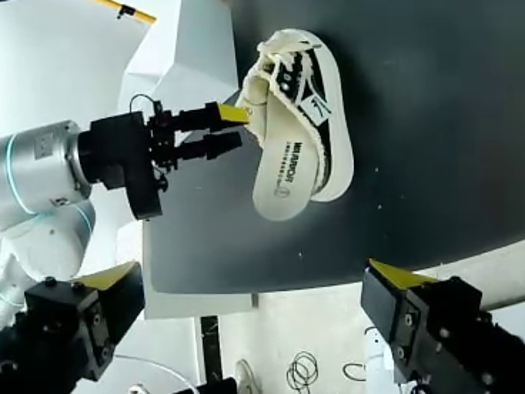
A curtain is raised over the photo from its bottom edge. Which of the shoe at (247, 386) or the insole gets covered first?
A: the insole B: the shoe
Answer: B
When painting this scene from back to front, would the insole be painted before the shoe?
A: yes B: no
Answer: B
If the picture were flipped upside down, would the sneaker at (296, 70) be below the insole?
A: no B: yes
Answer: B
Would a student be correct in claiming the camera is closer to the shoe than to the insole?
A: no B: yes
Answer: A
